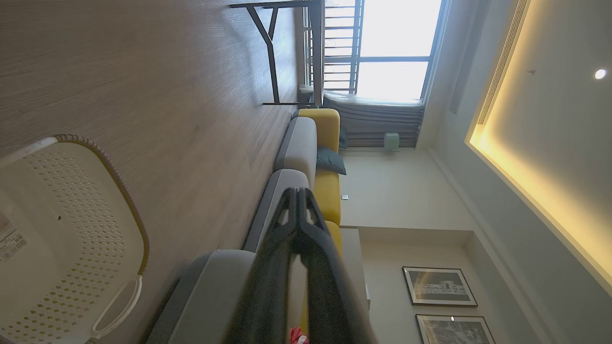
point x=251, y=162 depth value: 152 centimetres
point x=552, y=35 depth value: 183 centimetres
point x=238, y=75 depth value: 129 centimetres
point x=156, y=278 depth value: 68 centimetres
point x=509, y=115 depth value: 233 centimetres
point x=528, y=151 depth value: 209 centimetres
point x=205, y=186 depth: 97 centimetres
